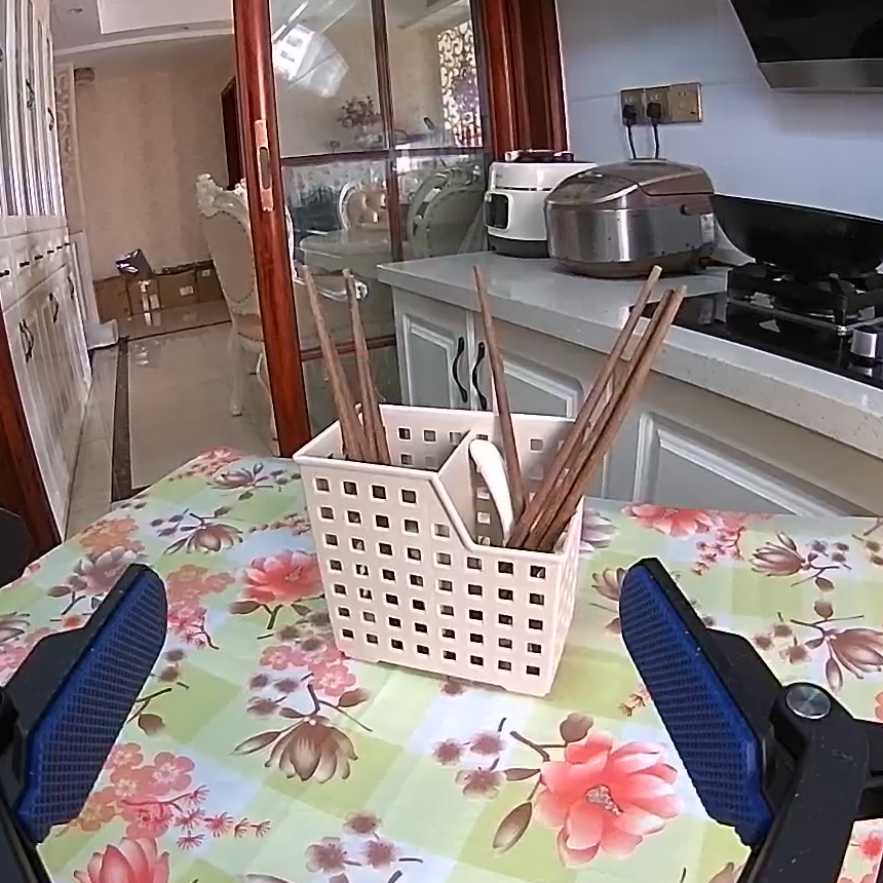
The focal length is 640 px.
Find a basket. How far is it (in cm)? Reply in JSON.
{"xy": [426, 585], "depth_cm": 33.9}
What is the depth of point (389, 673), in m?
0.376
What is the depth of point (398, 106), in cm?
155.5
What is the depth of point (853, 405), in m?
0.466
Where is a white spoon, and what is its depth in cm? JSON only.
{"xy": [483, 451], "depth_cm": 37.0}
